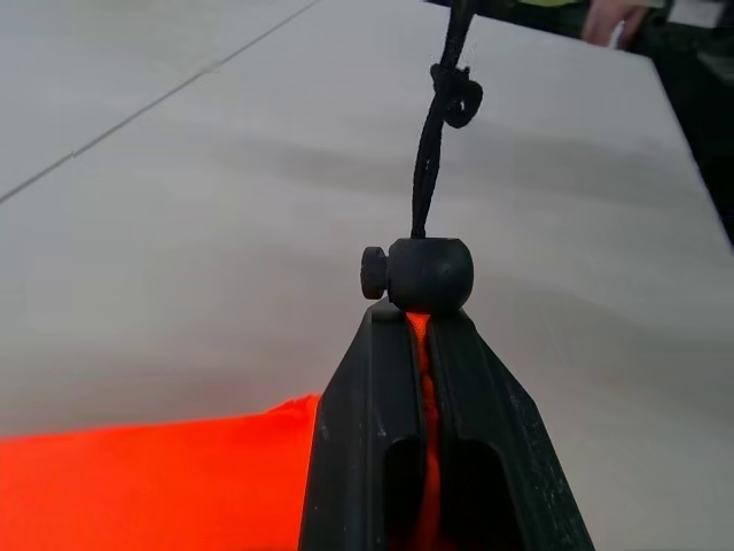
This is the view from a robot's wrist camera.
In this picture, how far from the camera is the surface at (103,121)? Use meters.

0.29 meters, roughly.

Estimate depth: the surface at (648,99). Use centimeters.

The depth is 49 centimeters.

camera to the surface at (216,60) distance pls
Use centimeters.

The surface at (216,60) sits about 38 centimeters away.

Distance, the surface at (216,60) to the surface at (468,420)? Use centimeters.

I'd say 40 centimeters.

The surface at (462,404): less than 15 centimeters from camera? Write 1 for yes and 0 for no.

1

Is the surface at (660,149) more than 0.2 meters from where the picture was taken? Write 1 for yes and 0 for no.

1

